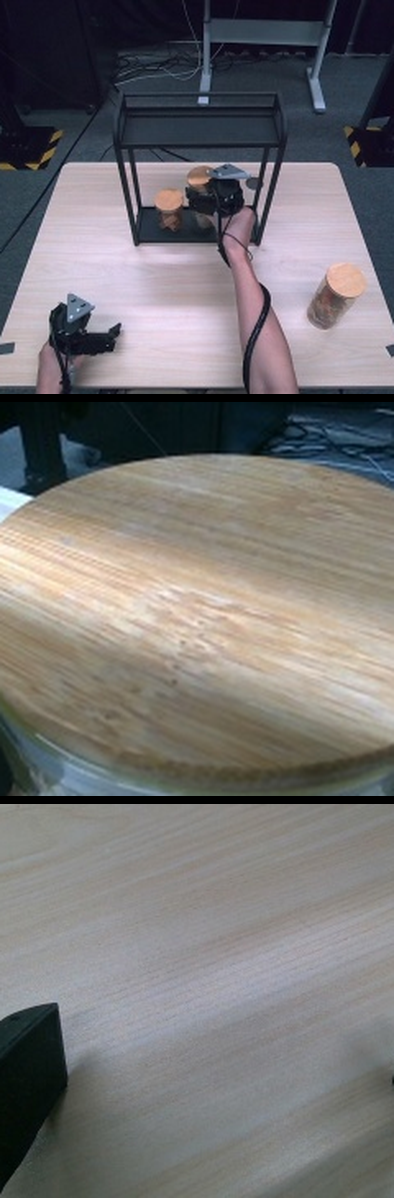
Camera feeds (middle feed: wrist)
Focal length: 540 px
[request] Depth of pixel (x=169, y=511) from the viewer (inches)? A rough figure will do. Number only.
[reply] 3
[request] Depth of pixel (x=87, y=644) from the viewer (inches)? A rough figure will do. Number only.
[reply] 2
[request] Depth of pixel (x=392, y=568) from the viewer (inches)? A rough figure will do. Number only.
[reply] 3
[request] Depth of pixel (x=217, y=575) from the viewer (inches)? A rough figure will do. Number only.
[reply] 3
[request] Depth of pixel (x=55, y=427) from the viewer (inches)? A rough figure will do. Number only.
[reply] 59
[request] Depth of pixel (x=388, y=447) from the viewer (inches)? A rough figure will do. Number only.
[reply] 78
